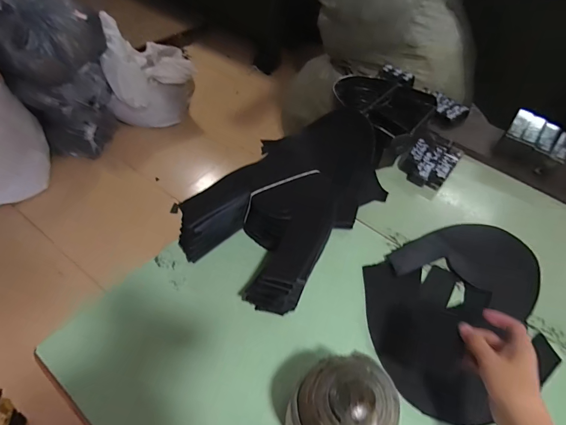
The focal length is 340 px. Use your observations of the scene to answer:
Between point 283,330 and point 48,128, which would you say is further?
point 48,128

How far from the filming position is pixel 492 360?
1.215ft

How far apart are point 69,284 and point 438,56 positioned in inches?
70.38

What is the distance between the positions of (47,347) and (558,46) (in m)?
1.487

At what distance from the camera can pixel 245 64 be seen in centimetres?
247.6

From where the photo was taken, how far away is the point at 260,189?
58.5 cm

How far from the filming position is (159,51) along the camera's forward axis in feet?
6.101

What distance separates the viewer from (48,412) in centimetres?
104.4

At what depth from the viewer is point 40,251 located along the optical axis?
146.9 centimetres

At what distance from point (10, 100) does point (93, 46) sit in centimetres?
43.6

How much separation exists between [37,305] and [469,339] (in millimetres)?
1443

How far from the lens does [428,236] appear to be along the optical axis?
2.177 feet

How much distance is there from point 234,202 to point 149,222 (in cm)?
124.6

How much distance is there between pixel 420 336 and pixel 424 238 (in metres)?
0.236

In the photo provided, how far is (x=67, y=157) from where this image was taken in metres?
1.679

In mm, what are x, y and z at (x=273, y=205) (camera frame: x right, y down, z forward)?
(-17, -12, 577)

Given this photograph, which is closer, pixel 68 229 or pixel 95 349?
pixel 95 349

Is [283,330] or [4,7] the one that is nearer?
[283,330]

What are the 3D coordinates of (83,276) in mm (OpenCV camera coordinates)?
(-895, 287, 1506)

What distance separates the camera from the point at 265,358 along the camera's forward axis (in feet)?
1.691

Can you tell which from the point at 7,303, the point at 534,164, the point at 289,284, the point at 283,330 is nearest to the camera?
the point at 289,284

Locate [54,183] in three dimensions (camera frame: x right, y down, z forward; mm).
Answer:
(-1089, -140, 1601)

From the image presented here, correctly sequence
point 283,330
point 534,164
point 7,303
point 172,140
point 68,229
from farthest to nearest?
point 172,140 > point 68,229 > point 7,303 > point 534,164 > point 283,330
